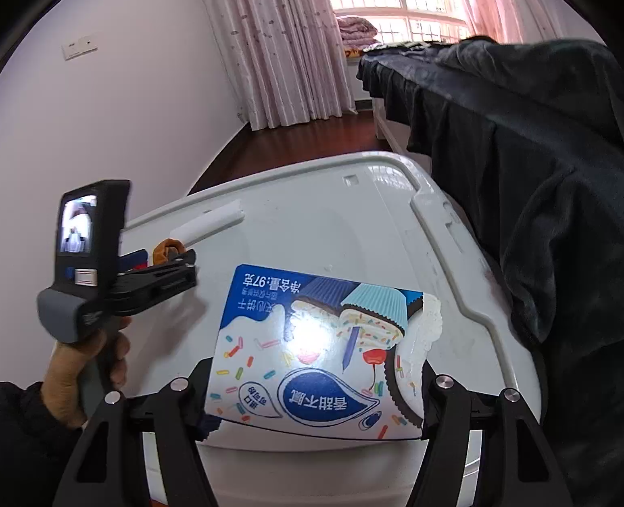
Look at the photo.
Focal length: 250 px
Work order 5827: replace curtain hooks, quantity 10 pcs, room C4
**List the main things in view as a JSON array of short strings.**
["blue and white snack box", "black gripper jaws", "white plastic surface", "hand holding a device with a screen", "white cylindrical object", "curtains", "window", "folded pink fabric", "black cloth", "wall switch"]

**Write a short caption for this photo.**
Gripper holding a snack box above a white surface

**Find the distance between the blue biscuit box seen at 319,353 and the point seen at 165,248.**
26.9 cm

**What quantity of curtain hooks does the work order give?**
The work order gives a quantity of 10 pcs.

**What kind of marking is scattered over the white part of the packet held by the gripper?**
Small colourful sprinkle shapes

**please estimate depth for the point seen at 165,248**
27.0 cm

